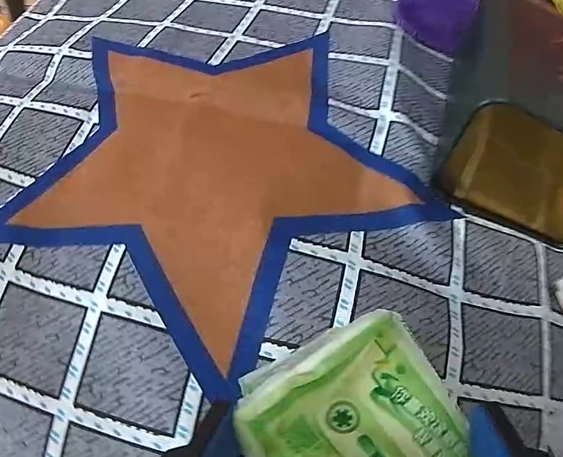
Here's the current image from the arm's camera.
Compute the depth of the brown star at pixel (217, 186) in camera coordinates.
16.6 centimeters
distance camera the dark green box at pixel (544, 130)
12.7 centimeters
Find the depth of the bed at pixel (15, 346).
12.8 centimeters
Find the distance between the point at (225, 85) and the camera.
19.4 centimeters
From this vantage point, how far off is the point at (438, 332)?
14.3 centimeters
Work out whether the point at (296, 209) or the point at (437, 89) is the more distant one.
The point at (437, 89)
